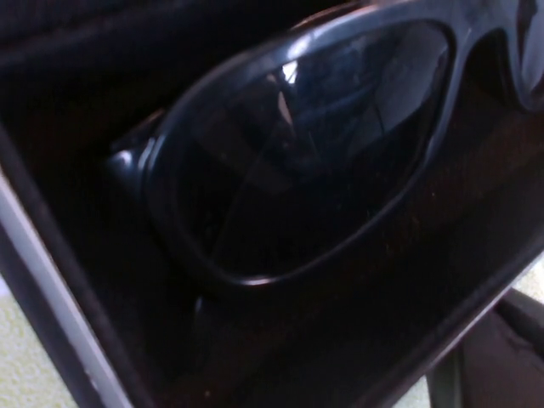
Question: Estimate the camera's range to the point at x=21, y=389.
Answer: about 3.4 inches

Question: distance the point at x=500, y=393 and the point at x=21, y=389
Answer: about 3.0 inches

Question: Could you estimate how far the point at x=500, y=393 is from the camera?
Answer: about 2.8 inches

